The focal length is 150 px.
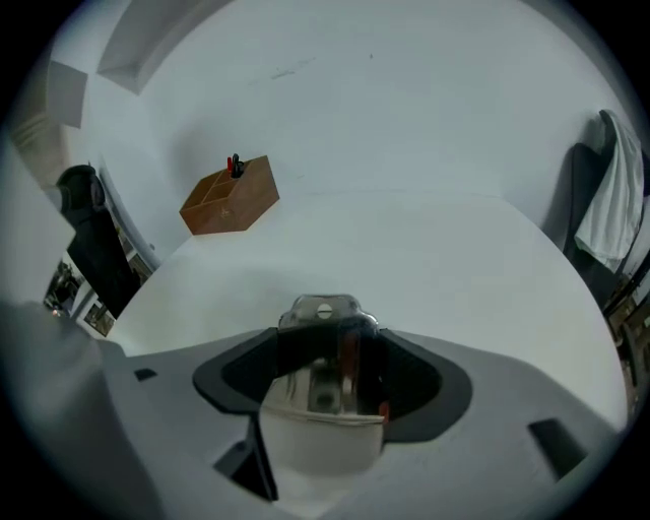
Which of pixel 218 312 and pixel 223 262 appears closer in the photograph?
pixel 218 312

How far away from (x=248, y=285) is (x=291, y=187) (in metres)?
0.281

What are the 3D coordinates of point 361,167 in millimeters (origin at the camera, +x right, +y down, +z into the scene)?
(76, -198, 305)

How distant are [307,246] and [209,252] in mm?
195

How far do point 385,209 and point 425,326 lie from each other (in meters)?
0.210

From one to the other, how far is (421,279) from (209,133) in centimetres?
57.0

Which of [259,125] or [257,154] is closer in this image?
[259,125]

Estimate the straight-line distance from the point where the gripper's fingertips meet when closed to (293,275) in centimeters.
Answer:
9.2

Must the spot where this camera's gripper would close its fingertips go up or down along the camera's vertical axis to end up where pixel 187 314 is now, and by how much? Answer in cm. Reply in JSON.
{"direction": "down", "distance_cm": 2.6}

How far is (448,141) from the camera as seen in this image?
221mm

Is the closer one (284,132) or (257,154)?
(284,132)

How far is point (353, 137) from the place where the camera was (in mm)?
267

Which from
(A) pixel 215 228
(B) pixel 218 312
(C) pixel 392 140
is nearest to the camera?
(B) pixel 218 312

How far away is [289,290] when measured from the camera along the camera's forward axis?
0.560 ft

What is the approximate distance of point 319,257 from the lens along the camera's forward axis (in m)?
0.201

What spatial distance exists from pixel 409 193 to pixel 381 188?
6.6cm

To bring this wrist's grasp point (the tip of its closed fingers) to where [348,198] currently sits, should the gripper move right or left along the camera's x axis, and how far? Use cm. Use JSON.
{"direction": "right", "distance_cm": 5.6}

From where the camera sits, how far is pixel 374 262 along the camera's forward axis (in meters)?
0.182

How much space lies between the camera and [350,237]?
0.222 meters

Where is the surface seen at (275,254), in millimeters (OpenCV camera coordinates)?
(-74, -3, 218)

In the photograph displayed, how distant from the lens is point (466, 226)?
0.656 ft

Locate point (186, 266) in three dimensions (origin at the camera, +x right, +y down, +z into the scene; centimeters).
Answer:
(-26.5, 1.9, 23.1)

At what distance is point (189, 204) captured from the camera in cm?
29.6

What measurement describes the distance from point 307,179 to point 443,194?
0.323 metres

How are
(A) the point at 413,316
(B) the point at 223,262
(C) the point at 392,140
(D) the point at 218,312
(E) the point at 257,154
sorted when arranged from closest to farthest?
1. (A) the point at 413,316
2. (D) the point at 218,312
3. (B) the point at 223,262
4. (C) the point at 392,140
5. (E) the point at 257,154

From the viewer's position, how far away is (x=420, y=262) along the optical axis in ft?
0.559

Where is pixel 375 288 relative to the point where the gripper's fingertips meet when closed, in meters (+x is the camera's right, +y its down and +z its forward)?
(0.059, -0.019, 0.051)
